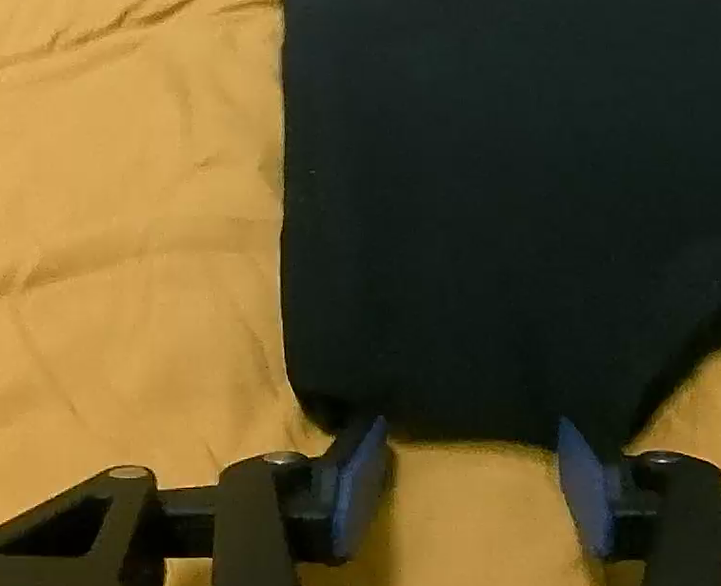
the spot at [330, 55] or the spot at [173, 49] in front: spot at [330, 55]
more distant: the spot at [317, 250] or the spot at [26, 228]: spot at [26, 228]
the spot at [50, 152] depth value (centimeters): 24.5
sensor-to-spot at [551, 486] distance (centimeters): 14.1
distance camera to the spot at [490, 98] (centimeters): 20.7
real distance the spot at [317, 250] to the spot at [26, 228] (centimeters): 10.6
